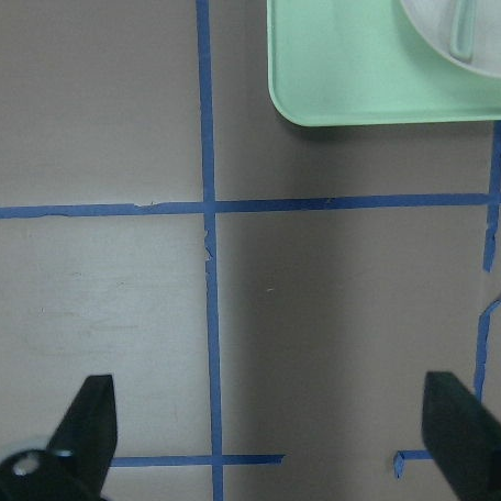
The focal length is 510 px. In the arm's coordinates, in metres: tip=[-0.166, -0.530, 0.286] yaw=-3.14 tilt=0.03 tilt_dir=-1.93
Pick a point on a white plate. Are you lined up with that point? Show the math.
White plate: at (499, 57)
Spot straight below the gripper: (248, 247)
Offset right in the image ~ 0.203 m
Offset up in the image ~ 0.152 m
Image right, in the arm's axes = (cos(yaw), sin(yaw)) = (cos(-3.14), sin(-3.14)) = (-1.000, -0.002)
Image up, in the arm's axes = (-sin(yaw), cos(yaw)) = (0.002, -1.000)
Move = offset right * image right + offset up * image up = 0.203 * (-1.000, -0.002) + 0.152 * (0.002, -1.000) = (-0.203, -0.152) m
Target = tip + move = (-0.166, -0.530) + (-0.203, -0.152) = (-0.369, -0.682) m
Length of the move = sqrt((-0.203)**2 + (-0.152)**2) = 0.254 m
Lined up (within 0.02 m)? 0.254 >= 0.02, so no
